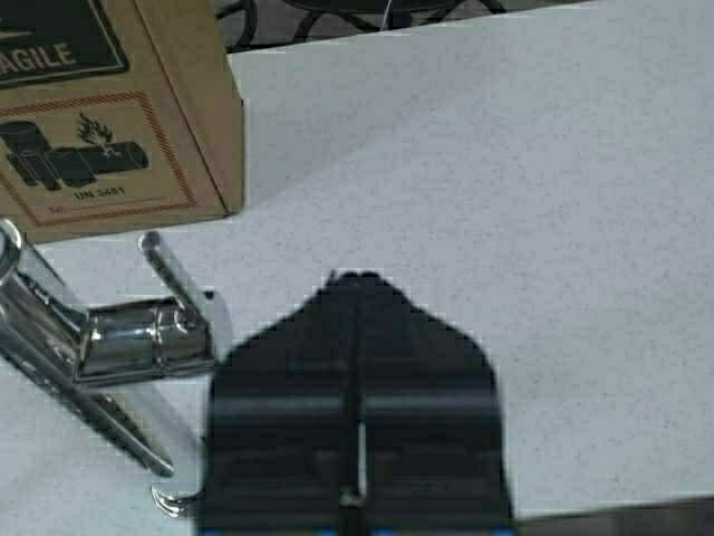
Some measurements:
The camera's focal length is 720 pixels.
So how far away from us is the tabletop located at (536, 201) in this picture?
55.3 cm.
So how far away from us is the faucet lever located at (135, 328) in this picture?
29.3 cm.
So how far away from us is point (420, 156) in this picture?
58.8 cm.
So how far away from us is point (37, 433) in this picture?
47.9 cm.
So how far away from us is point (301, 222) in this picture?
56.1 cm.
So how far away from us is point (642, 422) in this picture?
44.9 cm.
